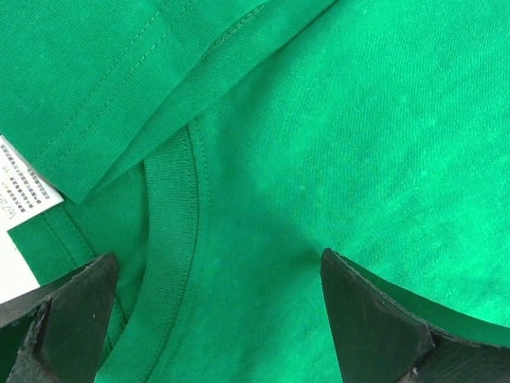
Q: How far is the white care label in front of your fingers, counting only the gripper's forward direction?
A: Approximately 0.6 inches.
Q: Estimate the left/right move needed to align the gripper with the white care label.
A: It comes to 3.1 inches left.
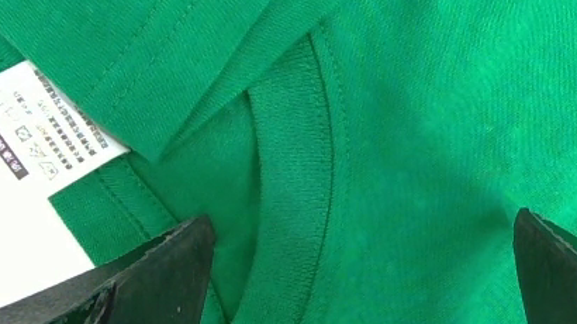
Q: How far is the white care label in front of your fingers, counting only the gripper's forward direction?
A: Approximately 0.5 inches.
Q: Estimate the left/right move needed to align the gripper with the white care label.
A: It comes to 3.3 inches left.
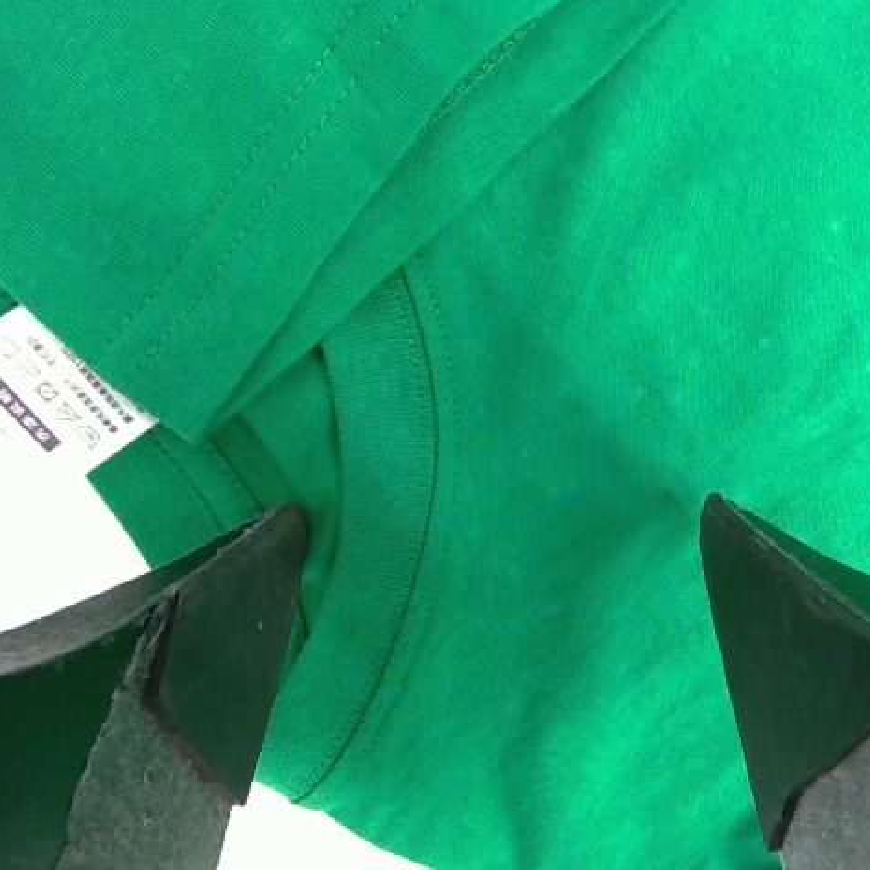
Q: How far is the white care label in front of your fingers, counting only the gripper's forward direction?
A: Approximately 0.6 inches.
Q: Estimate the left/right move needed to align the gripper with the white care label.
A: It comes to 3.6 inches left.
